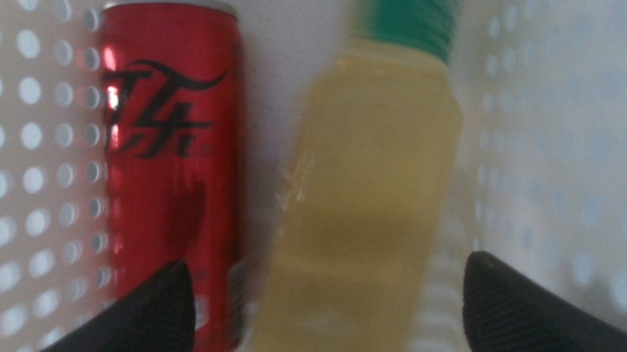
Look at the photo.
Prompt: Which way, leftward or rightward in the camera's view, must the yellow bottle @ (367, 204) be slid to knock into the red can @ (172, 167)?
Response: Leftward.

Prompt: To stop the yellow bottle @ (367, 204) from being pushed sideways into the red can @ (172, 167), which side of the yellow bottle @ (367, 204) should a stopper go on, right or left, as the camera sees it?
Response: Left.

